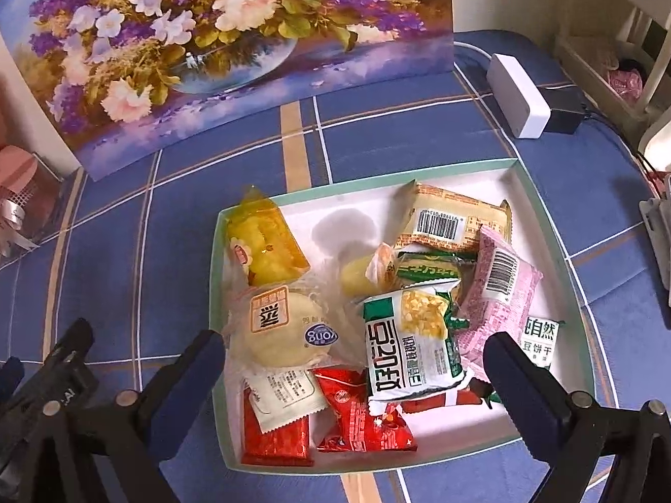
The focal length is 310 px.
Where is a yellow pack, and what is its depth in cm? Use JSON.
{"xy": [265, 244], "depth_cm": 23.8}
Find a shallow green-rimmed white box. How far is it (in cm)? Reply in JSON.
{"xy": [534, 193], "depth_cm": 24.4}
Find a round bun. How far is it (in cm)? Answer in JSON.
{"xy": [280, 330], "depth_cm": 17.4}
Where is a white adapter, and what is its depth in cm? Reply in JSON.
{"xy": [519, 102], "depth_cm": 28.2}
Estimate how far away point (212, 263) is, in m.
0.255
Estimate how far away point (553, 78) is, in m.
0.347
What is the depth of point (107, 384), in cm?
24.7
